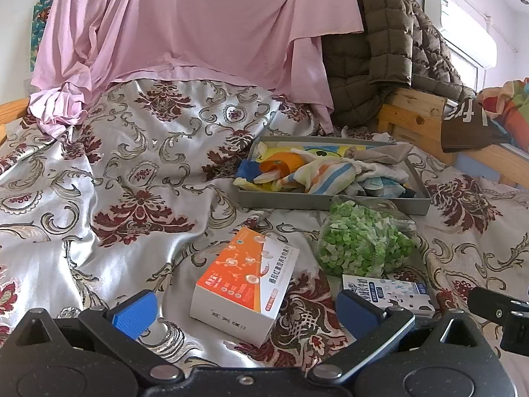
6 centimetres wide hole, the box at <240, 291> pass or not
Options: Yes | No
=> No
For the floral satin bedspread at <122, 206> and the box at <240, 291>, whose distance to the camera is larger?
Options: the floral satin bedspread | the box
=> the floral satin bedspread
